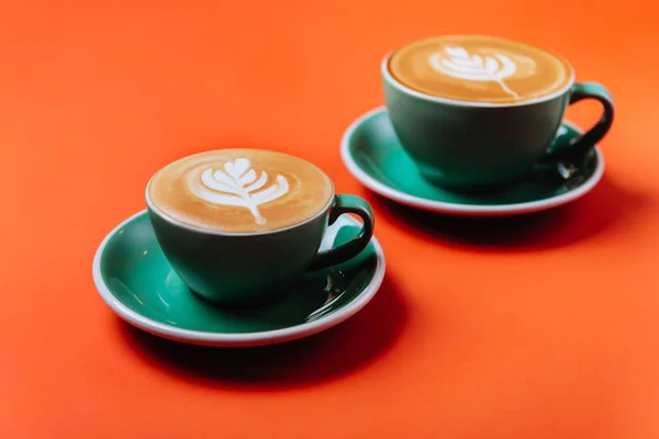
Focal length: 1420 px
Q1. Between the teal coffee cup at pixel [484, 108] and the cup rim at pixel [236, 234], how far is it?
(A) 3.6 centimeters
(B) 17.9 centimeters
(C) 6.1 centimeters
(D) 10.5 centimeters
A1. (B) 17.9 centimeters

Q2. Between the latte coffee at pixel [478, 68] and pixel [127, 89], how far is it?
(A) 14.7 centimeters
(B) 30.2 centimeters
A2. (B) 30.2 centimeters

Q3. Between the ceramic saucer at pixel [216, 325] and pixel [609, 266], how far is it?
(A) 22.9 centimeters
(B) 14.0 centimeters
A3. (A) 22.9 centimeters

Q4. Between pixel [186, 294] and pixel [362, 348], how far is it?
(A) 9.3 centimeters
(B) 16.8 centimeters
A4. (A) 9.3 centimeters

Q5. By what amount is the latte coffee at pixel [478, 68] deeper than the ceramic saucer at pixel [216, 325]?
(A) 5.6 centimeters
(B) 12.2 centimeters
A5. (B) 12.2 centimeters

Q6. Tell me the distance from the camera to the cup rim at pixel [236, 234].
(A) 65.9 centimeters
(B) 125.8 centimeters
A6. (A) 65.9 centimeters

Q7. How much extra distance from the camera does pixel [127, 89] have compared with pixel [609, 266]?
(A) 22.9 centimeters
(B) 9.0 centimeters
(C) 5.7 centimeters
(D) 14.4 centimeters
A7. (A) 22.9 centimeters

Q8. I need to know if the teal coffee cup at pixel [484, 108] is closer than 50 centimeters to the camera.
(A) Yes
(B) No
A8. (B) No

